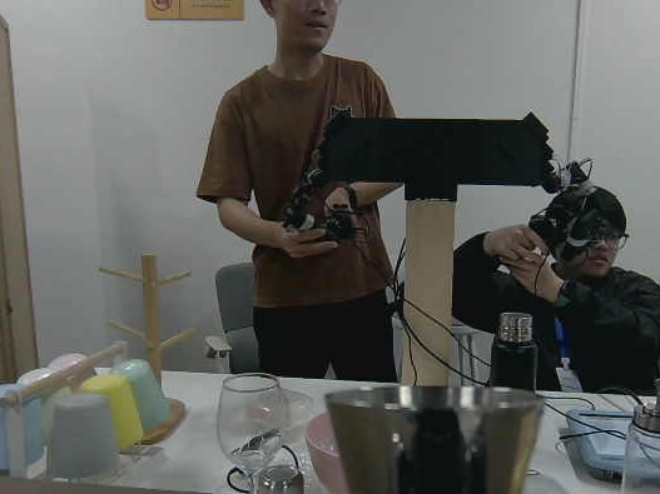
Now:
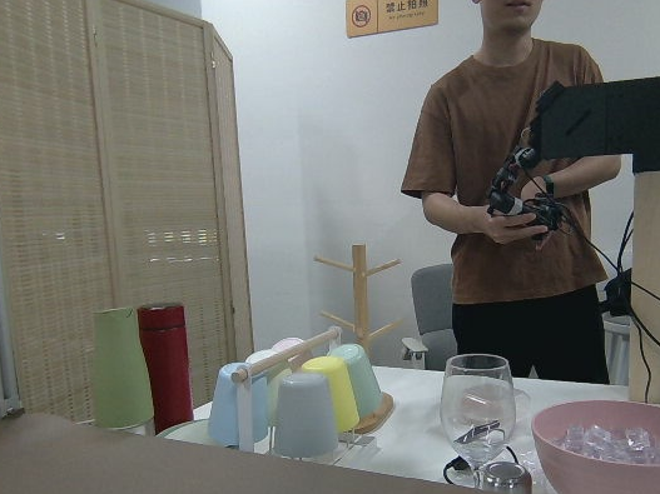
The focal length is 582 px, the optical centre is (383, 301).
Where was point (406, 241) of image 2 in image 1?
[210, 237]
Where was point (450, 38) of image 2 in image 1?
[256, 36]
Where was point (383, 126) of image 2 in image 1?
[186, 117]
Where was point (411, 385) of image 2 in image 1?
[207, 390]
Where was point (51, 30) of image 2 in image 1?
out of view
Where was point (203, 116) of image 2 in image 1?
out of view
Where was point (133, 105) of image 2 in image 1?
out of view
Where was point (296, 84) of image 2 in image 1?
[87, 62]
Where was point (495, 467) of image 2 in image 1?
[271, 470]
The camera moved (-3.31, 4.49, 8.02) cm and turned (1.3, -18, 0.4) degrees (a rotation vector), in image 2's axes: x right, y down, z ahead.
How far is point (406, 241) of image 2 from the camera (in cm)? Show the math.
Match in image 1: (210, 237)
Lens distortion: small
Without the rotation = (210, 237) rotated by (-1.3, 18, -0.4) degrees = (397, 253)
Disparity in y = 253 − 241 = 12 px
Pixels from centre = 253 − 301 = -48 px
Depth = (focal length × move down − pixels from centre × move ahead) / disparity = (582 × 4.49 − (-48) × 8.02) / 12 = (2613.18 − (-384.96)) / 12 = 2998.14 / 12 = 249.8 cm
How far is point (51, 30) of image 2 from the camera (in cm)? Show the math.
Match in image 1: out of view, so can't triangulate
Depth by eye ≈ 131.1 cm
